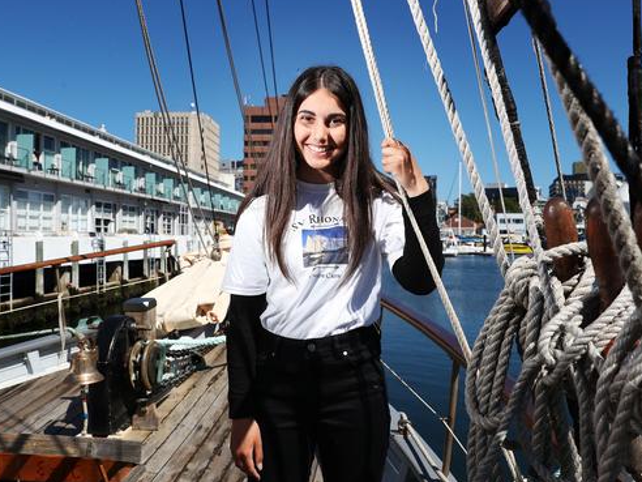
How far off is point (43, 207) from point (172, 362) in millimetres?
19479

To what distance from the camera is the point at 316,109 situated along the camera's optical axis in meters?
1.30

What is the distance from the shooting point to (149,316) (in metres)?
3.07

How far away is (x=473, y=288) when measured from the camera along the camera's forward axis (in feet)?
80.5

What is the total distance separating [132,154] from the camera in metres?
26.0

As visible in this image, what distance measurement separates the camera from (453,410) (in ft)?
6.84

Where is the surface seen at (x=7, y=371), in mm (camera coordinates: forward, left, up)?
(3712, 2431, -1007)

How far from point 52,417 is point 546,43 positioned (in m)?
3.48

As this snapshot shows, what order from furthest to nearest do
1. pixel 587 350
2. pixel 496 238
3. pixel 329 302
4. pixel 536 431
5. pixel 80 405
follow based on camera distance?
1. pixel 80 405
2. pixel 329 302
3. pixel 496 238
4. pixel 536 431
5. pixel 587 350

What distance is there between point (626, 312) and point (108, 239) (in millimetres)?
20845

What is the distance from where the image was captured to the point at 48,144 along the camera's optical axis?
2047cm

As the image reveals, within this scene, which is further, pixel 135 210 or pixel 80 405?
pixel 135 210

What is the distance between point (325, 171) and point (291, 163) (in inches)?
4.2

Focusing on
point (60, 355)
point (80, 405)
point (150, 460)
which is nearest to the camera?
point (150, 460)

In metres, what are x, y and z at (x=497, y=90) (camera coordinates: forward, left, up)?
(1.01, -0.38, 0.32)

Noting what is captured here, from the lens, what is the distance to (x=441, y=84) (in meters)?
1.17

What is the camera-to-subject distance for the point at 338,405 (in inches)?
48.4

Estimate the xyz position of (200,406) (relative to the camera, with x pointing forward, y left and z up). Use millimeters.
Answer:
(3232, 813, -1114)

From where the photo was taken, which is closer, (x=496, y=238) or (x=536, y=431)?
(x=536, y=431)

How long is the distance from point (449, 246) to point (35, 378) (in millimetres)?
51999

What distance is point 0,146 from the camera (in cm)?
1763

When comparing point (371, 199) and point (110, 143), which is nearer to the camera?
point (371, 199)

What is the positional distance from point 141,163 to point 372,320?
1137 inches
